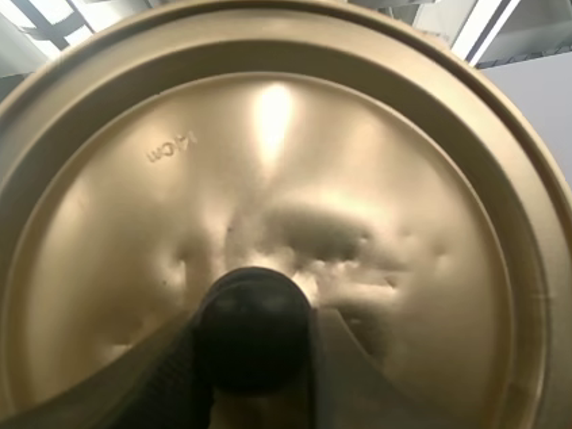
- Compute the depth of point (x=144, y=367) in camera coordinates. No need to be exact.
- 0.1 m
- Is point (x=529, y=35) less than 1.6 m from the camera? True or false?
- False
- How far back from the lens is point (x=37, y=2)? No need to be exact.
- 1.9 m
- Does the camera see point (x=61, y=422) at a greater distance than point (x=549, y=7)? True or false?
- False
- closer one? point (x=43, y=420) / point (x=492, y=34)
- Point (x=43, y=420)
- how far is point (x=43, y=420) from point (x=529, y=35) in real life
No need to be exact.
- 4.2 m
